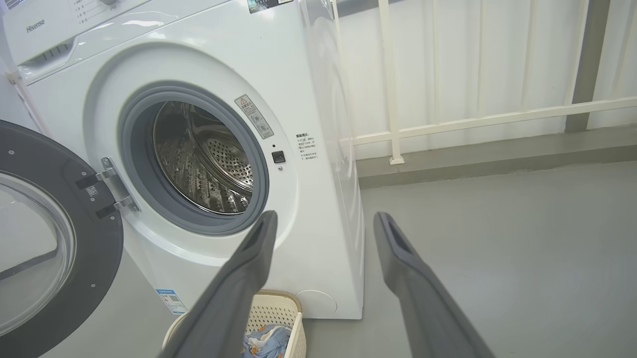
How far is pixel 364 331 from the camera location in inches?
23.43

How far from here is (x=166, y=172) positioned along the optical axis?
2.066 feet

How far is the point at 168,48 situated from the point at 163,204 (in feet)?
1.125

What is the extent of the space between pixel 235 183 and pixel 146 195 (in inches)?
15.37

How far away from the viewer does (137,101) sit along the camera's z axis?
0.457 m

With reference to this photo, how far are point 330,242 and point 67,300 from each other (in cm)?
54.5

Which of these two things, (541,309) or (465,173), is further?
(465,173)

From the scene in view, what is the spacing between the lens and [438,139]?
1354 millimetres

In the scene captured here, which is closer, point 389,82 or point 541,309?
point 541,309

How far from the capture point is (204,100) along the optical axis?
431 mm

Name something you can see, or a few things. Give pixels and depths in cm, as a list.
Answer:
- white railing [449, 126]: 123.1 cm
- raised grey kerb [497, 158]: 112.2 cm
- machine [223, 149]: 87.8 cm

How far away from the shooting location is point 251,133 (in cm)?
45.0

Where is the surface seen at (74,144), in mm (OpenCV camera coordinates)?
(-526, -115, 507)

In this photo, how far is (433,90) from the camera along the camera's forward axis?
47.26 inches

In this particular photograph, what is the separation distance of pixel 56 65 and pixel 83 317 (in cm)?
50.6

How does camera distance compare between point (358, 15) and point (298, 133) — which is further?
point (358, 15)

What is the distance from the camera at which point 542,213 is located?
82.7 cm

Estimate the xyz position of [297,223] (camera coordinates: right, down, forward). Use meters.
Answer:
(-0.043, 0.051, 0.496)
